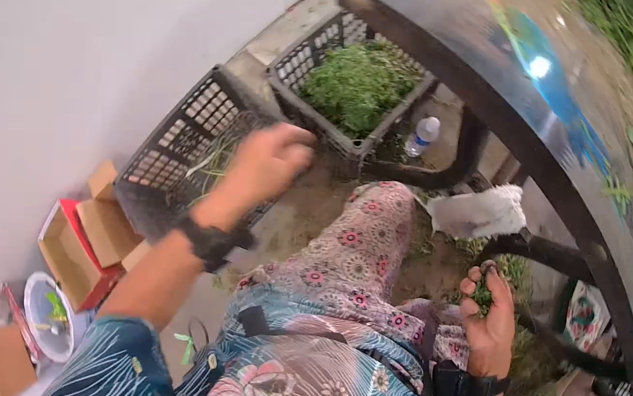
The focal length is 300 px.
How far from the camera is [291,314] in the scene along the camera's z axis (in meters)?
0.349

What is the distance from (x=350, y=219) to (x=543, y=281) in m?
0.955

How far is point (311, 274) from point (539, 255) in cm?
44.8

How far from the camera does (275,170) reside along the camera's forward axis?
308mm

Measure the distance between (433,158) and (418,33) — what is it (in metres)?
0.792

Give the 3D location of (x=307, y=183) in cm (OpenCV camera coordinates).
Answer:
(-2.9, -4.6, 93.5)

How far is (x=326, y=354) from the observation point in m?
0.244

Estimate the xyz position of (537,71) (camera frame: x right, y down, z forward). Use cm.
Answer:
(20.5, -11.2, 19.4)

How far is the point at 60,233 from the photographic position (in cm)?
79.2

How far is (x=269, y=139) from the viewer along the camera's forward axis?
0.324 metres

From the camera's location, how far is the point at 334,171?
976 millimetres

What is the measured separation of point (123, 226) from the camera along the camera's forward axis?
2.951 feet

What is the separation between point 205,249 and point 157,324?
0.097 metres

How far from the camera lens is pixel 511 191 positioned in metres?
0.470

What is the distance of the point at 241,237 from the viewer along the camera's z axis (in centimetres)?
32.3

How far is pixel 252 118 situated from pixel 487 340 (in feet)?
3.174

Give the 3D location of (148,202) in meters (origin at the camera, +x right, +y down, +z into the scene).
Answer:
(-0.551, 0.015, 0.868)
